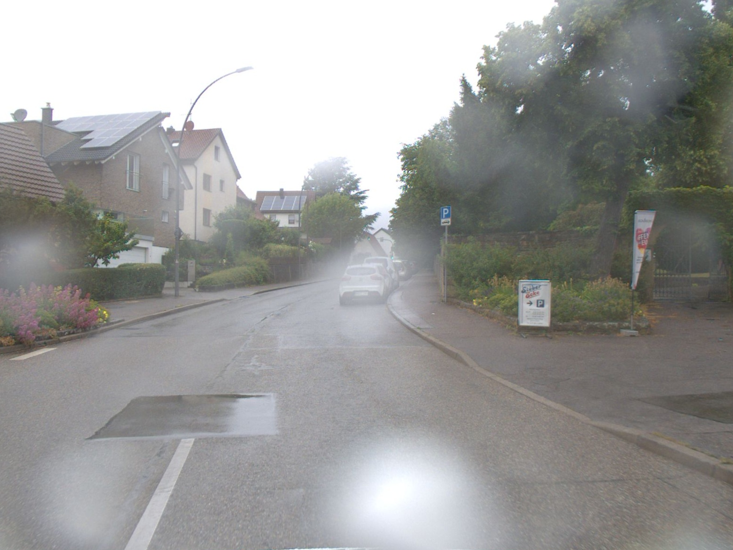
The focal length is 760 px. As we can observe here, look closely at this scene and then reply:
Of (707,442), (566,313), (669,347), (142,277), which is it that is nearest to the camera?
(707,442)

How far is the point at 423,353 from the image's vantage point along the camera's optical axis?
43.3 ft

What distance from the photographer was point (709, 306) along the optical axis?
21.2 metres

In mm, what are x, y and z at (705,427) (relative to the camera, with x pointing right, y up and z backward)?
(3011, -1291, -6814)

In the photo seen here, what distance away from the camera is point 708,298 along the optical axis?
948 inches

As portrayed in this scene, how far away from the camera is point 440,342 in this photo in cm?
1432

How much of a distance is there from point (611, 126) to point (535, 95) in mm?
2197

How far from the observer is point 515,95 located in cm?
2007

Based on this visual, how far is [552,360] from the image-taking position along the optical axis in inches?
456

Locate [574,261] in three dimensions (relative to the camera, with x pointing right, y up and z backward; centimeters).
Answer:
(609, 39, -2234)

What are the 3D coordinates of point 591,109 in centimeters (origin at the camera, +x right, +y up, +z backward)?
(605, 425, -2046)

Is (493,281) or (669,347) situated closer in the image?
(669,347)

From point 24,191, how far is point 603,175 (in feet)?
70.2

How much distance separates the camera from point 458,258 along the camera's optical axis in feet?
80.0

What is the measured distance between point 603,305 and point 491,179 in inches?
489

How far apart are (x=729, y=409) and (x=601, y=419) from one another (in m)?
1.30

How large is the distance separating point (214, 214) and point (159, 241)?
45.7 feet

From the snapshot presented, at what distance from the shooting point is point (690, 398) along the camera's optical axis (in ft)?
26.9

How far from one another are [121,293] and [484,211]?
15.7 meters

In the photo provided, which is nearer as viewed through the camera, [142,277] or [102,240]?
[102,240]

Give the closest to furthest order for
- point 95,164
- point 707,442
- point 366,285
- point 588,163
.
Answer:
point 707,442 < point 588,163 < point 366,285 < point 95,164

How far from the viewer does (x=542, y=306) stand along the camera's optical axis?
608 inches

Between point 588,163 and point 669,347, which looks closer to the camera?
point 669,347
